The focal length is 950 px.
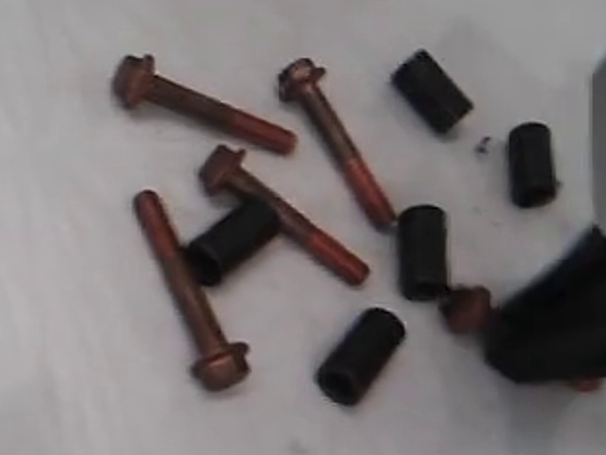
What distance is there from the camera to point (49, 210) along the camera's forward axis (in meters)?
0.33

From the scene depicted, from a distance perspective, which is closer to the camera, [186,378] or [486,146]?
[186,378]

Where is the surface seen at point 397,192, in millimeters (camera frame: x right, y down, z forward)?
(40, -14, 413)

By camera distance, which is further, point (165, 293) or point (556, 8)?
point (556, 8)

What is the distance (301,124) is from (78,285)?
5.21 inches

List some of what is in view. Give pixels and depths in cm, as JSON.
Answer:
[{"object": "bolt", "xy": [293, 217], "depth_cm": 35.4}]

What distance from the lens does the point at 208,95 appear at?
0.39 m

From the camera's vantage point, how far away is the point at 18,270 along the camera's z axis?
1.007ft

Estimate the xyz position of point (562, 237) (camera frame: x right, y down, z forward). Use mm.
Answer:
(115, 5, 446)

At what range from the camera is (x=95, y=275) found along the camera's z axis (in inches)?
12.59

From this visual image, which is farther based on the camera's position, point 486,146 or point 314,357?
point 486,146

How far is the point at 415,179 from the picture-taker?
0.42m

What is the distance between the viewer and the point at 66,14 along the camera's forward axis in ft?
1.24

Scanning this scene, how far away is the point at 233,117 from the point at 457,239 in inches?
4.48

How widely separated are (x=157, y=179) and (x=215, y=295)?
51mm

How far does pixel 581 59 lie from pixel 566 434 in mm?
224

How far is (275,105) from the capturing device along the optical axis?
40.2 centimetres

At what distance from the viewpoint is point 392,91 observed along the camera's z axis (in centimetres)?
44.7
